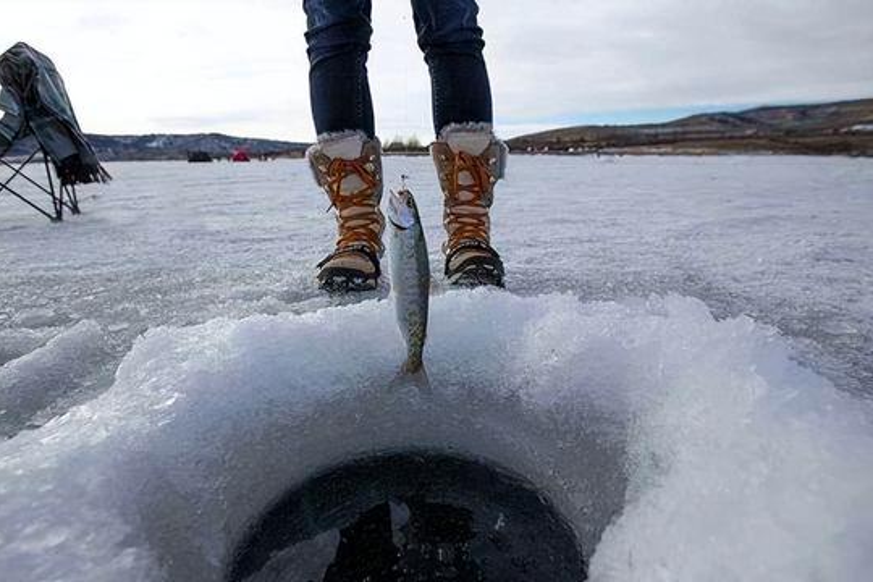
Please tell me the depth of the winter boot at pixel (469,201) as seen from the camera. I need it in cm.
That's 138.4 cm.
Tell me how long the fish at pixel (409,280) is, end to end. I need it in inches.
close to 8.9 in
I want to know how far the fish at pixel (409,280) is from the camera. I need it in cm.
76.3 cm.
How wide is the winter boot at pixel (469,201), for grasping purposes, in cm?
My estimate is 9.9 cm.
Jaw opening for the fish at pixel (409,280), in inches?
Maybe 1.7 in.
